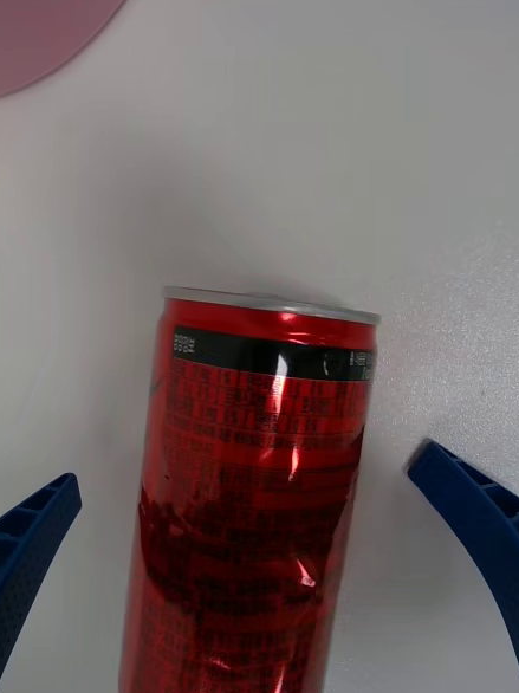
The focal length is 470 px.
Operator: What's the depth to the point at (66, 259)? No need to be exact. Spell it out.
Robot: sixteen centimetres
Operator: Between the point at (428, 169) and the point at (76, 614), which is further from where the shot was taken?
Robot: the point at (76, 614)
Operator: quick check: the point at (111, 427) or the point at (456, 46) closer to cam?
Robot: the point at (456, 46)
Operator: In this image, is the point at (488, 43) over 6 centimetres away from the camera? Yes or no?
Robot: yes
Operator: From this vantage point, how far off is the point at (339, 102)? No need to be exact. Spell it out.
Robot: thirteen centimetres
